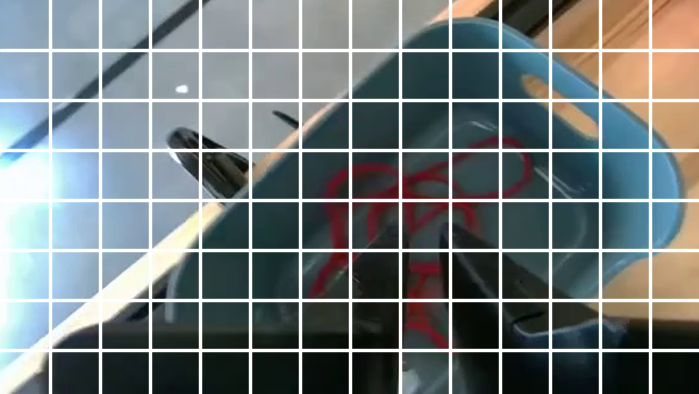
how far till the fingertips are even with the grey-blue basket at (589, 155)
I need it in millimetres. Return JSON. {"estimate_mm": 45}
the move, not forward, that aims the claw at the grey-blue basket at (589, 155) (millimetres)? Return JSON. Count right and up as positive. {"right_mm": 62, "up_mm": 10}
